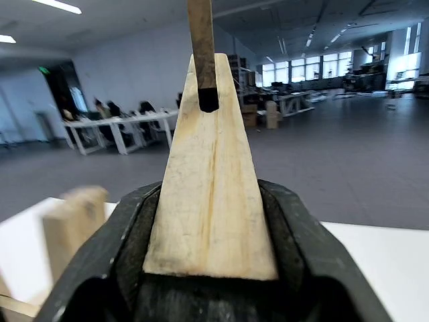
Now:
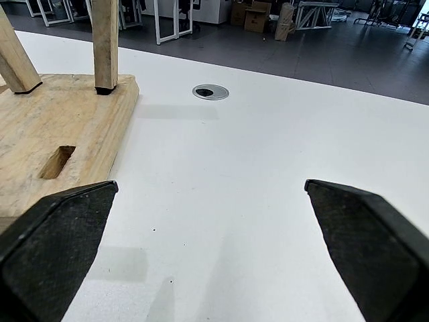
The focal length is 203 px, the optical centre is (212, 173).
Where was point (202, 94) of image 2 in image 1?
hidden
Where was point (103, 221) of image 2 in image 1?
on the gripper
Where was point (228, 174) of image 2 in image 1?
out of view
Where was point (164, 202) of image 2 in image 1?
out of view
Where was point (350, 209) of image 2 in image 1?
on the gripper
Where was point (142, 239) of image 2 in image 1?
out of view
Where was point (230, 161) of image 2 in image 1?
out of view
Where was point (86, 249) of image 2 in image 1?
on the gripper
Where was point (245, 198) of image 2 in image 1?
out of view
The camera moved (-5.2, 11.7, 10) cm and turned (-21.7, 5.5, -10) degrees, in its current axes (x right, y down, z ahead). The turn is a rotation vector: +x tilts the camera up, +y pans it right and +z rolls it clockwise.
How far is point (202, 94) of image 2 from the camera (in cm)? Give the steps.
Same point in image 1: hidden, so can't triangulate
Depth: about 30.6 cm
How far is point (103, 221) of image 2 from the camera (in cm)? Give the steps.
Same point in image 1: it moves with the camera, so can't triangulate
Depth: about 8.8 cm
